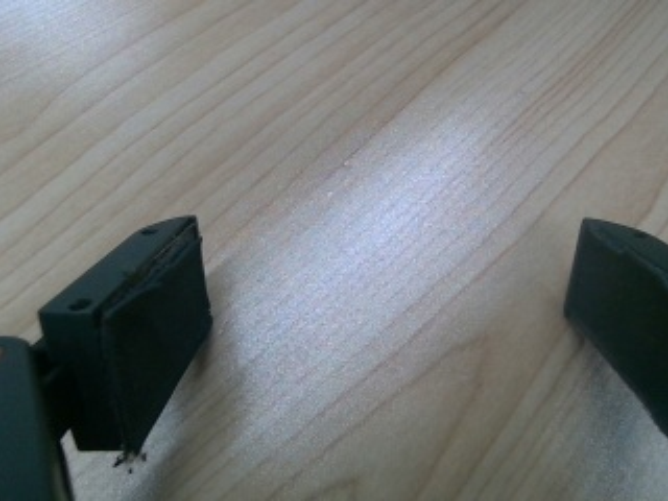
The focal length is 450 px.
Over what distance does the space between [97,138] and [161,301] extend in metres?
0.071

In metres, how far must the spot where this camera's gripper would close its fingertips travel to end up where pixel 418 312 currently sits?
0.016

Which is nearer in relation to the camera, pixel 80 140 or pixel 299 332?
pixel 299 332

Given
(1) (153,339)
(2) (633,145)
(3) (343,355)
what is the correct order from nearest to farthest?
(1) (153,339)
(3) (343,355)
(2) (633,145)

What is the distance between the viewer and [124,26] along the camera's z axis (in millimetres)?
142

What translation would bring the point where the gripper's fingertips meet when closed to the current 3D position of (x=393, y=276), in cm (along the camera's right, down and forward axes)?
(-0.2, 0.4, -0.6)

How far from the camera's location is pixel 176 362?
0.081m

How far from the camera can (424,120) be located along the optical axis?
0.124 metres

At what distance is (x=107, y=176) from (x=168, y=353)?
0.062m

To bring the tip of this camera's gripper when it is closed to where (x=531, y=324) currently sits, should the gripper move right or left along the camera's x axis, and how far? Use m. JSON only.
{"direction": "right", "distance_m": 0.028}

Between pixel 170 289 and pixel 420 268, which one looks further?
pixel 420 268

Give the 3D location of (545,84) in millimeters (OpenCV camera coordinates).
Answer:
(62, -48, 128)

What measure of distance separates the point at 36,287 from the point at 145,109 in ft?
0.178

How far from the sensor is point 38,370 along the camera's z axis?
0.064m

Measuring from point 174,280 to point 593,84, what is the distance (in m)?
0.126

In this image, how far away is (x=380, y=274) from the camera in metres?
0.105

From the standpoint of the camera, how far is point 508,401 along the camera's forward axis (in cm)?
9.2

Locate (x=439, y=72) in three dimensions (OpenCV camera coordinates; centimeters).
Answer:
(3.1, -5.2, 13.1)

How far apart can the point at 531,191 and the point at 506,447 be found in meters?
0.062

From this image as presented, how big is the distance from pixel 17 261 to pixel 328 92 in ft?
0.291

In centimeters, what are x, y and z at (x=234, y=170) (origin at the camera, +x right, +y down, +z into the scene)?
(-2.5, -2.1, 11.9)

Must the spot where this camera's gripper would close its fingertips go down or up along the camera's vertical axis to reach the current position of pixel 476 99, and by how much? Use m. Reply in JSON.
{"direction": "up", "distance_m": 0.045}

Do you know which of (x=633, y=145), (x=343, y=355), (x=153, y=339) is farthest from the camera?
(x=633, y=145)

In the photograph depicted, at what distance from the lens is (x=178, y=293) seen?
0.265 ft

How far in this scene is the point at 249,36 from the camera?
0.139m

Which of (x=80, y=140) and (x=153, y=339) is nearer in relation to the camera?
(x=153, y=339)

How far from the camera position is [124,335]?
0.218ft
